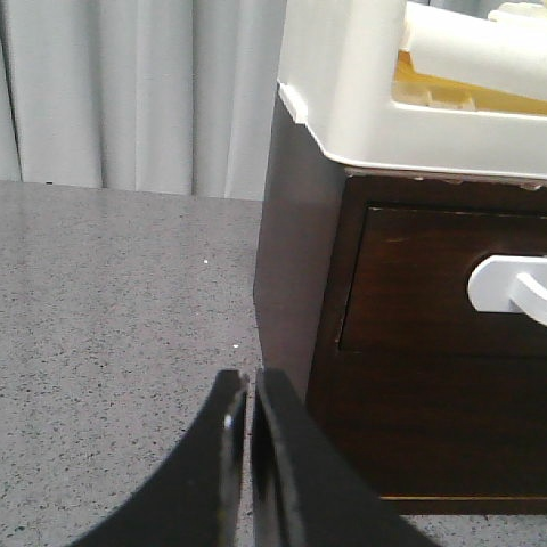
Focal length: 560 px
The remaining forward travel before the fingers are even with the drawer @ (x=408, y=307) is 14.9 centimetres.
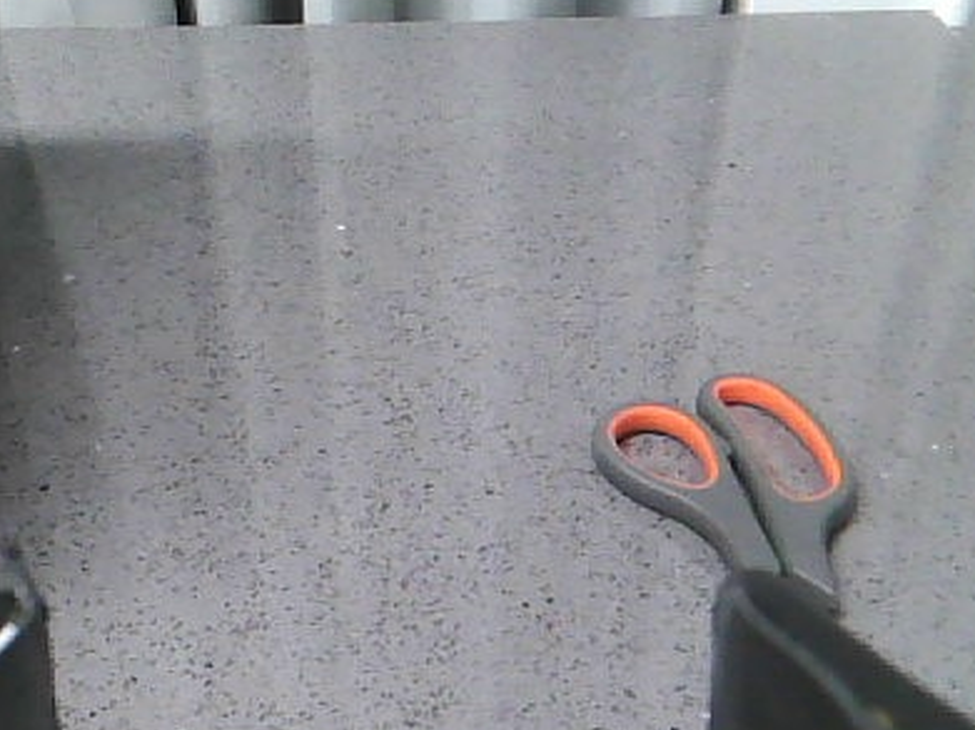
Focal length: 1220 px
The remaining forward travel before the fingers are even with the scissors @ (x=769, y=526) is 22.7 centimetres.
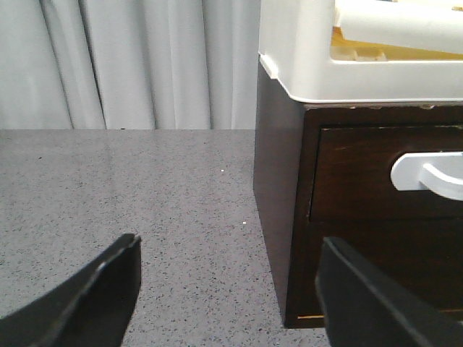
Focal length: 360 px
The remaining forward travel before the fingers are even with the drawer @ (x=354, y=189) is 14.6 centimetres.
